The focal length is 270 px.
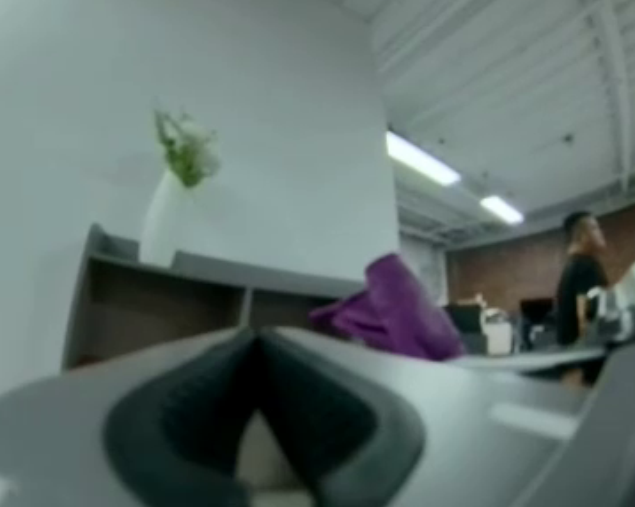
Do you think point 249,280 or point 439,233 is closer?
point 249,280

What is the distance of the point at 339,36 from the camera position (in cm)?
107.8

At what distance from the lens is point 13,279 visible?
1.076 ft

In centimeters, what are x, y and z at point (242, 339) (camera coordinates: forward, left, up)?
(10.7, 2.9, -3.6)

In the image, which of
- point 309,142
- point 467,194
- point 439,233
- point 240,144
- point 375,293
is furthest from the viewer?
point 439,233

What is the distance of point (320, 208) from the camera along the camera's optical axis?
0.82 metres

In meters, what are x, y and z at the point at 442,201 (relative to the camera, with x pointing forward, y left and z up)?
(4.174, -2.002, 0.765)

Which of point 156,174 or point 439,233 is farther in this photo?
point 439,233

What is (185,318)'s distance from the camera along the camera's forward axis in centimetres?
55.6

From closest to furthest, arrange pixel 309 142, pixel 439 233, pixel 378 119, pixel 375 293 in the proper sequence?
pixel 375 293
pixel 309 142
pixel 378 119
pixel 439 233

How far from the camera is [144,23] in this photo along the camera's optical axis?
20.10 inches

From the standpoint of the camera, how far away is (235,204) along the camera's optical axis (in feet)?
2.14

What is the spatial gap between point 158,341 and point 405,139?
79.73 inches

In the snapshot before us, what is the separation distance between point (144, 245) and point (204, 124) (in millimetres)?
394

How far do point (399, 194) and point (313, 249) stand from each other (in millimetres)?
3556

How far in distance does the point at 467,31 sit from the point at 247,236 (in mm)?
1896

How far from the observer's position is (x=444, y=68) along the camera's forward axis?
64.57 inches

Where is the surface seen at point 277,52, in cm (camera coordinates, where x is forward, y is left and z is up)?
(81.6, 11.8, 74.8)

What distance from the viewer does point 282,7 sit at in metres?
0.88

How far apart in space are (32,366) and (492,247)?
21.794ft

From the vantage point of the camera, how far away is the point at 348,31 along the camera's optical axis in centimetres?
114.1

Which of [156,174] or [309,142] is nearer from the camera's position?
[156,174]

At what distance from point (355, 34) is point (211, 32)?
0.90 meters
